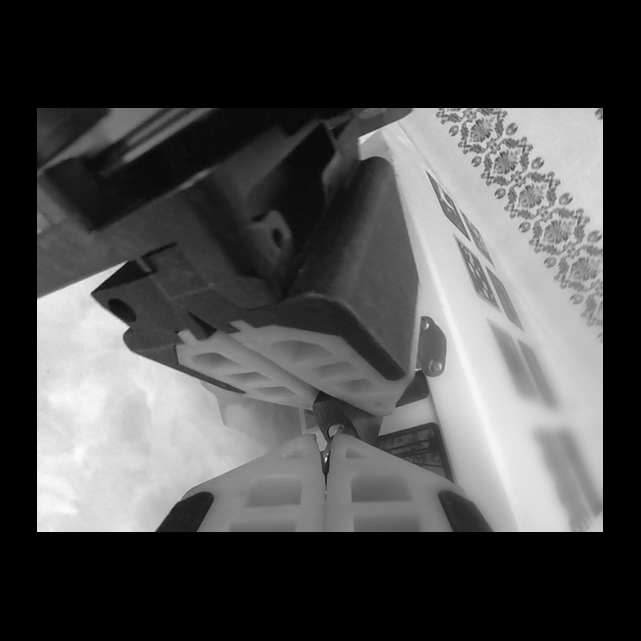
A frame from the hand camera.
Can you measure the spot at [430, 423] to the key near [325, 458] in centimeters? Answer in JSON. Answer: {"value_cm": 5.6}
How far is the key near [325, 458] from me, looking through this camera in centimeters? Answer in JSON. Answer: {"value_cm": 7.8}
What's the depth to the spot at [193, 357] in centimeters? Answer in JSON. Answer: {"value_cm": 7.8}
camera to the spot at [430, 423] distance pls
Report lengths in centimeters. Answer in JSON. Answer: {"value_cm": 12.0}
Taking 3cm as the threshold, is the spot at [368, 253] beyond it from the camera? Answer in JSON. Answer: {"value": true}
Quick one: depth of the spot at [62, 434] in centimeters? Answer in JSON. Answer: {"value_cm": 15.3}
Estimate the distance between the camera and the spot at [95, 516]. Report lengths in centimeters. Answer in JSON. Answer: {"value_cm": 14.7}
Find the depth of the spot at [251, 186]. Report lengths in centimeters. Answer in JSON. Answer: {"value_cm": 4.4}
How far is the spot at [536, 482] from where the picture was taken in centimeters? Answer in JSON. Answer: {"value_cm": 12.2}
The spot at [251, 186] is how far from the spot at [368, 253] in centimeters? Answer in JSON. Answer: {"value_cm": 2.6}
